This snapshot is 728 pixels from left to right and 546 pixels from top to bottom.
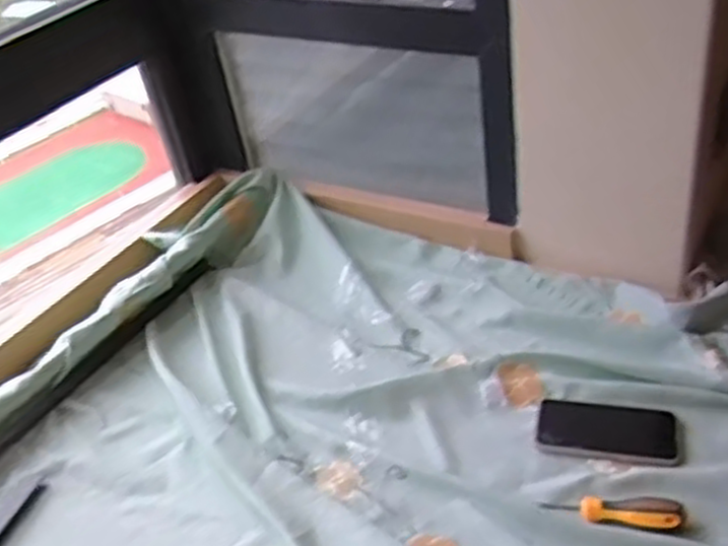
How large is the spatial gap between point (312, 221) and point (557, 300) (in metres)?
0.415

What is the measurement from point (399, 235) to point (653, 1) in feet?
1.710

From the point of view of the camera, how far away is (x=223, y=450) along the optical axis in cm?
95.0

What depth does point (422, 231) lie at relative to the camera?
1.243 meters

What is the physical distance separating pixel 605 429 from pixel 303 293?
477 mm

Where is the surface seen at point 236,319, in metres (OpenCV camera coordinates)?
(-0.185, 0.067, 1.165)

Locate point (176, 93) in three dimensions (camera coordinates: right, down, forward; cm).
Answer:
(-30.8, -29.5, 132.3)

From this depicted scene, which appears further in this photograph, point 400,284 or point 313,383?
point 400,284

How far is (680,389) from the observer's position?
37.37 inches

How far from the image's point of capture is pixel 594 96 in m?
1.000

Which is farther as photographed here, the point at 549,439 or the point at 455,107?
the point at 455,107

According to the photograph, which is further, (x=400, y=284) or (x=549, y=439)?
(x=400, y=284)

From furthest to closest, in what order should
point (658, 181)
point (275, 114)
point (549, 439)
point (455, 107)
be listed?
point (275, 114) → point (455, 107) → point (658, 181) → point (549, 439)

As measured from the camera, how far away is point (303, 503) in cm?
88.9

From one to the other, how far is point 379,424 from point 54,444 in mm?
415

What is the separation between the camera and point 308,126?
6.625 ft

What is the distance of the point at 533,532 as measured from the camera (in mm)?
819

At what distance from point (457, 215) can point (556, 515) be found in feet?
1.704

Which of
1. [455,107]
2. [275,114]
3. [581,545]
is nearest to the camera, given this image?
[581,545]

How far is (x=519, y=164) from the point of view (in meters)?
1.120

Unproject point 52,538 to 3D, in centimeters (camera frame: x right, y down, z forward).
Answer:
(-35.0, 29.9, 91.9)

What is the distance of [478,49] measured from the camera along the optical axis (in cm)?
103.5

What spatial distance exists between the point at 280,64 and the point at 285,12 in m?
0.786
